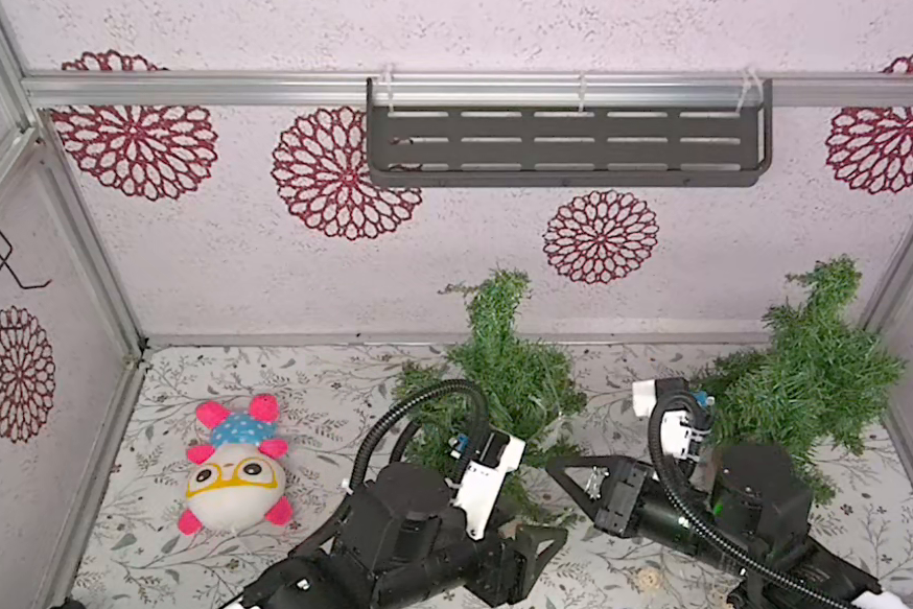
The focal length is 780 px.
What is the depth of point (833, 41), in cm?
91.8
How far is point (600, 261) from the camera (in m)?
1.178
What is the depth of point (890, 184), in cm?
108.0
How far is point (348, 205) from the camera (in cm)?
109.8
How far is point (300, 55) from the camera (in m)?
0.933
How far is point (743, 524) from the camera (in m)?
0.600
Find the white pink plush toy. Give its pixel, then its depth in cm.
(236, 481), 97.5 cm
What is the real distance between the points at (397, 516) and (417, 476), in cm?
4.5
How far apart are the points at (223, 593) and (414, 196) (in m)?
0.589
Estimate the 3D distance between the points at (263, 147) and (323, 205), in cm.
11.4
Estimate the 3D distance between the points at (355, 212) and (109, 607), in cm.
61.2
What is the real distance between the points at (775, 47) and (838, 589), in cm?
67.3
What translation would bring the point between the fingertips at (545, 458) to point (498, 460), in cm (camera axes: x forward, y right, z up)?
-8.7, -4.8, 0.3
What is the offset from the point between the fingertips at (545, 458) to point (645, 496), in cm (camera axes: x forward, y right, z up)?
-6.6, 7.9, -2.9
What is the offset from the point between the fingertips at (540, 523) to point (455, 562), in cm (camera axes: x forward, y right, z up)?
-10.1, -7.8, -1.7
